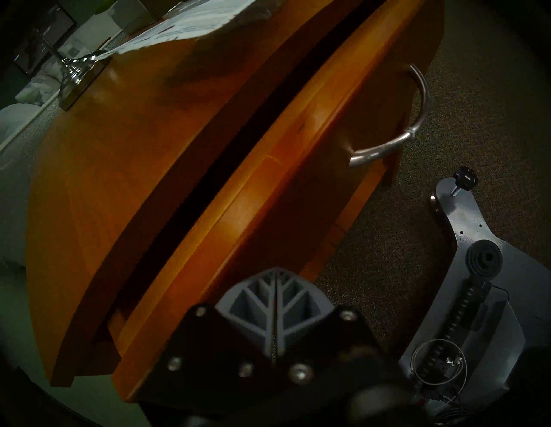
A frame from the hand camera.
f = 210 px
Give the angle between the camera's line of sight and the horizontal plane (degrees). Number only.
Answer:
60
